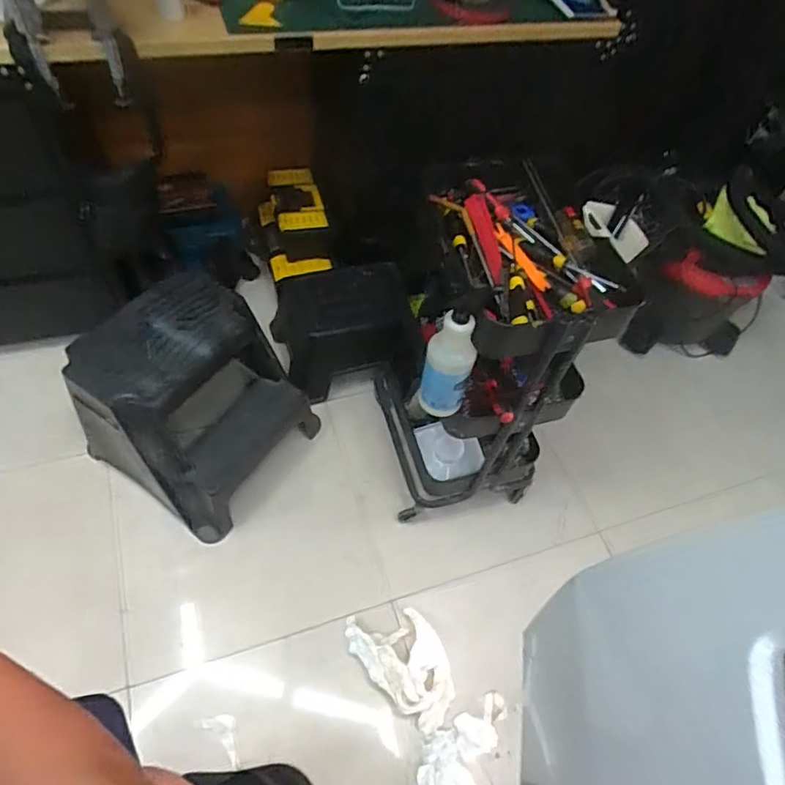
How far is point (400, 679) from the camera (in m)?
1.298
